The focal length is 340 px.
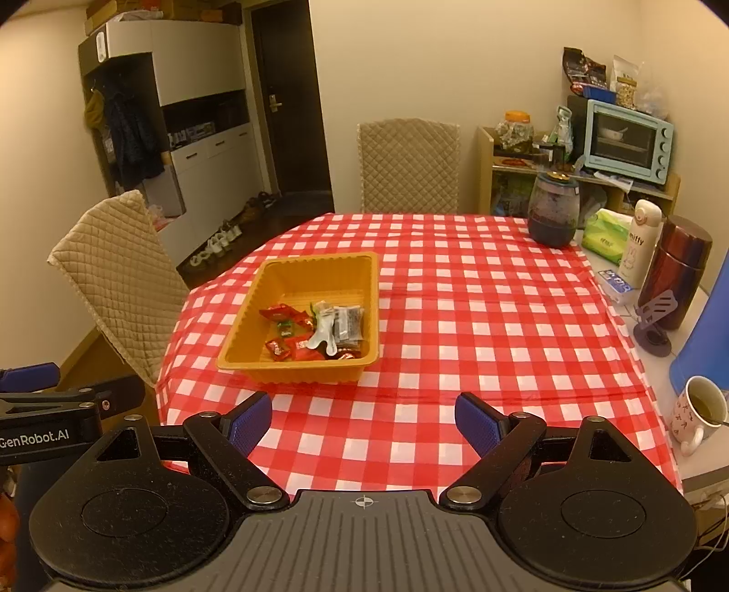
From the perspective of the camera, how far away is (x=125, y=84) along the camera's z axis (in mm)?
1485

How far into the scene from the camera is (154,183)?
78.97 inches

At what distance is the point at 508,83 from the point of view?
1.175m

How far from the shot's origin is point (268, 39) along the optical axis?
7.882 ft

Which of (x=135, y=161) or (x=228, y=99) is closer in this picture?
(x=135, y=161)

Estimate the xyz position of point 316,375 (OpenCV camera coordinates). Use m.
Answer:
(-0.063, 0.080, 0.437)

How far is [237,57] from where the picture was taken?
2348 millimetres

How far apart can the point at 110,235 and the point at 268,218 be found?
2262mm

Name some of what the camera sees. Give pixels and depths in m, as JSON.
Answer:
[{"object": "toaster oven", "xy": [626, 141], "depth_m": 0.960}, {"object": "red-checked tablecloth", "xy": [479, 318], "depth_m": 0.533}, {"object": "dark jar", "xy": [554, 211], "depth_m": 0.650}, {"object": "orange plastic tray", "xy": [236, 334], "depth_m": 0.462}]

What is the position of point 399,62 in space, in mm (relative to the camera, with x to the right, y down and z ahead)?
(156, -1143, 1226)

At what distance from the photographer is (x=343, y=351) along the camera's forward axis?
1.587 ft

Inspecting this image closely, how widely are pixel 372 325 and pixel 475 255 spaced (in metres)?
0.358

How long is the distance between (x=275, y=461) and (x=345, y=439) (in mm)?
88

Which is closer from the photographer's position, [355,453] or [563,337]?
[355,453]

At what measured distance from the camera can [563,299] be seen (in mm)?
549

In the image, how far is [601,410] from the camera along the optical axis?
0.362 m

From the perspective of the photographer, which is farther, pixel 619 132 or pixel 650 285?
pixel 619 132

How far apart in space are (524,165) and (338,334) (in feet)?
3.548
